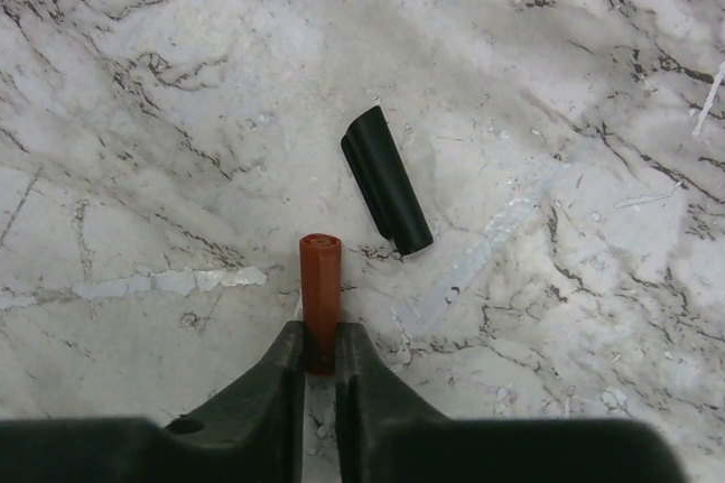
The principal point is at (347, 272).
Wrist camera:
Q1. Determine where the marble lies with respect to the gripper's fingertips, reporting x, y, z in cm with camera axes x forward, y right, z up.
A1. (-0.1, -6.7, 6.1)

